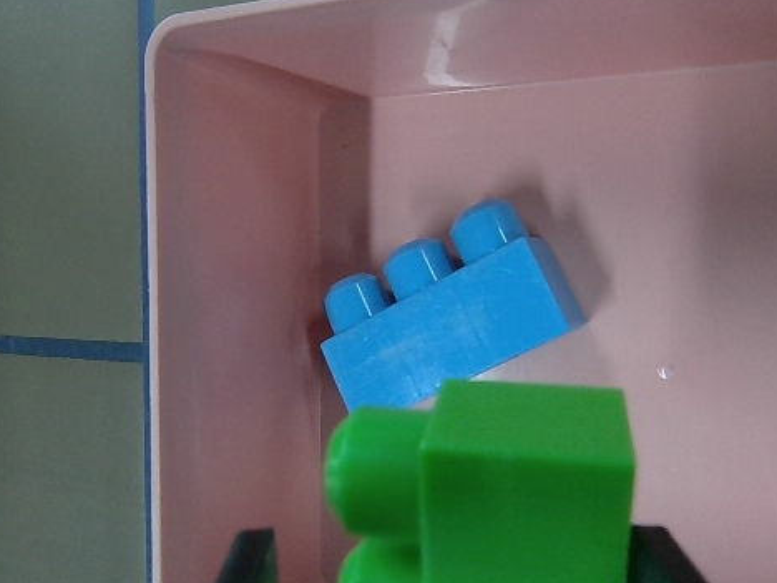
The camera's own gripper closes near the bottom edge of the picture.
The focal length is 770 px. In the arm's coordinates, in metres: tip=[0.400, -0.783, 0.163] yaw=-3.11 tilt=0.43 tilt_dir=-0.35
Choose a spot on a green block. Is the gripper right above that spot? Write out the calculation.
Green block: pixel (485, 572)
Going straight down, the gripper lands at: (448, 560)
Offset right in the picture ≈ 0.014 m
Offset up in the picture ≈ 0.006 m
Picture right, in the arm's axes = (cos(yaw), sin(yaw)) = (cos(-3.11), sin(-3.11)) = (-1.000, -0.032)
Picture up, in the arm's axes = (-sin(yaw), cos(yaw)) = (0.032, -1.000)
Move = offset right * picture right + offset up * picture up = 0.014 * (-1.000, -0.032) + 0.006 * (0.032, -1.000) = (-0.014, -0.006) m
Goal = tip + move = (0.400, -0.783) + (-0.014, -0.006) = (0.386, -0.789) m
Distance to move = sqrt((-0.014)^2 + (-0.006)^2) = 0.015 m
Lined up (within 0.02 m)? 0.015 < 0.02, so yes
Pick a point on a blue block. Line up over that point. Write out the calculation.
Blue block: pixel (457, 323)
Going straight down, the gripper lands at: (448, 560)
Offset right in the picture ≈ -0.036 m
Offset up in the picture ≈ 0.048 m
Picture right, in the arm's axes = (cos(yaw), sin(yaw)) = (cos(-3.11), sin(-3.11)) = (-1.000, -0.032)
Picture up, in the arm's axes = (-sin(yaw), cos(yaw)) = (0.032, -1.000)
Move = offset right * picture right + offset up * picture up = -0.036 * (-1.000, -0.032) + 0.048 * (0.032, -1.000) = (0.038, -0.047) m
Goal = tip + move = (0.400, -0.783) + (0.038, -0.047) = (0.438, -0.830) m
Distance to move = sqrt(0.038^2 + (-0.047)^2) = 0.060 m
Lined up before the move (within 0.02 m)? 0.060 >= 0.02, so no
